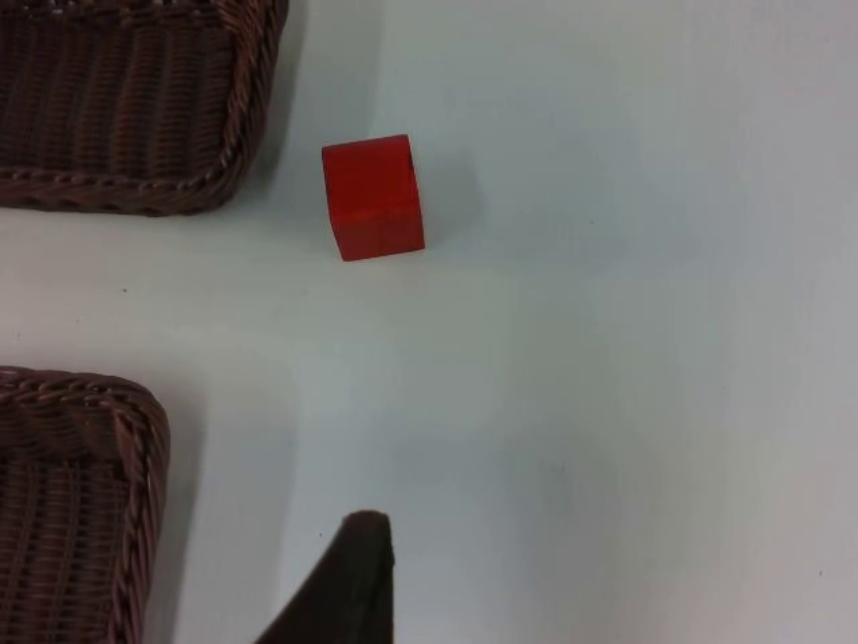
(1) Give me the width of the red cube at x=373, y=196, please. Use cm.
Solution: 5.0 cm
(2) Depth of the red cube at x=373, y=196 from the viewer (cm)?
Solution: 43.9 cm
